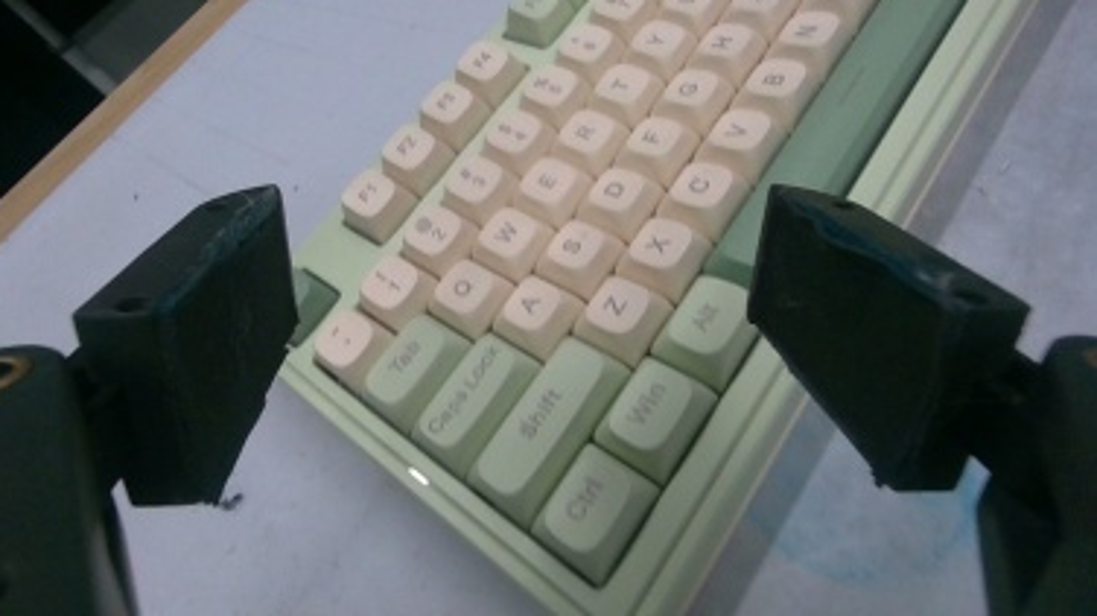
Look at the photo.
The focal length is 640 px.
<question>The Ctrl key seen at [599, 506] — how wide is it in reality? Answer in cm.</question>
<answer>1.7 centimeters</answer>
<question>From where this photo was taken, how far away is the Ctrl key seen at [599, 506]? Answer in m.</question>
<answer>0.125 meters</answer>
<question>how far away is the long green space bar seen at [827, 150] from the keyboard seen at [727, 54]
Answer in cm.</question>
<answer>4.2 centimeters</answer>
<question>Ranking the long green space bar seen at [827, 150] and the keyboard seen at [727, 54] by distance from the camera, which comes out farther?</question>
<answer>the keyboard</answer>
